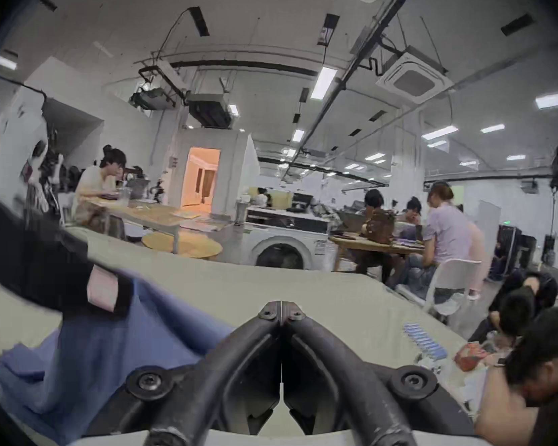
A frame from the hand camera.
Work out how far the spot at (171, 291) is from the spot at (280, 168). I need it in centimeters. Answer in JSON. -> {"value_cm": 784}
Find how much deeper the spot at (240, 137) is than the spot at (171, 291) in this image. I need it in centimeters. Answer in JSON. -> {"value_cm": 532}
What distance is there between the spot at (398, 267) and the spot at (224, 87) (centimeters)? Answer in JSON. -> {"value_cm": 783}
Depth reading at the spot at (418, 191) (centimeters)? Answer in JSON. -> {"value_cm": 538}
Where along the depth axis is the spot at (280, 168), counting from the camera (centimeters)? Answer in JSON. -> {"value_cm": 795}
